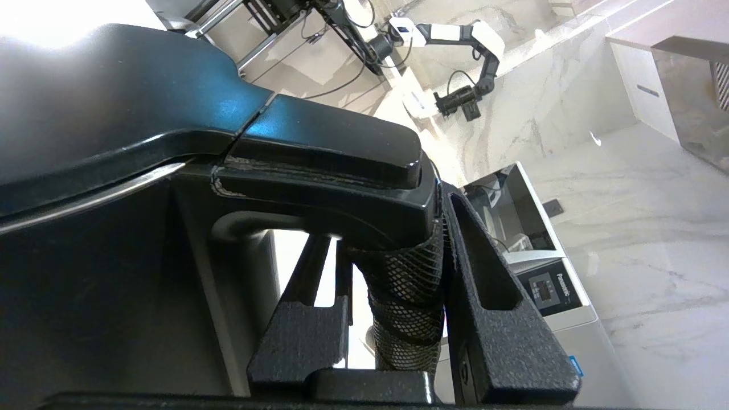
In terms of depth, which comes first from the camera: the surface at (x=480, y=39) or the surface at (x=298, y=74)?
surface at (x=480, y=39)
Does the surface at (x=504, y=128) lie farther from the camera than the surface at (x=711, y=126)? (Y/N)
Y.
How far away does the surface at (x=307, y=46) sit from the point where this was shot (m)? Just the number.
1.39
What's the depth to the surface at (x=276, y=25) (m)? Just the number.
1.13
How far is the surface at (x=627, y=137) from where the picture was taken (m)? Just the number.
1.35
